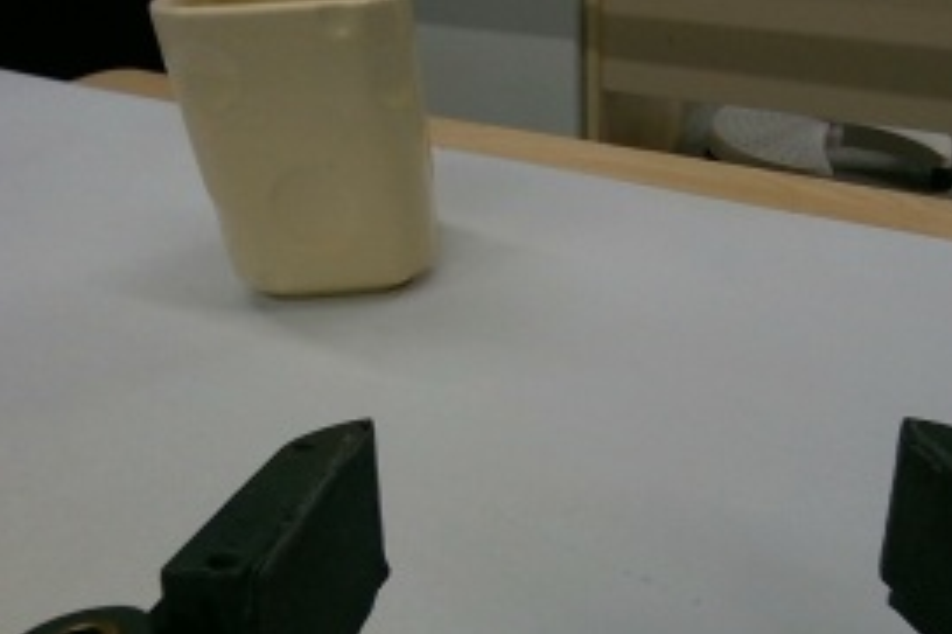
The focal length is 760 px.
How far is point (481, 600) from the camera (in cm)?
19.5
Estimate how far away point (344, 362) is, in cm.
27.8
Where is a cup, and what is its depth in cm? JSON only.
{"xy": [295, 75], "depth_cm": 24.9}
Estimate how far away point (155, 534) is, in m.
0.21
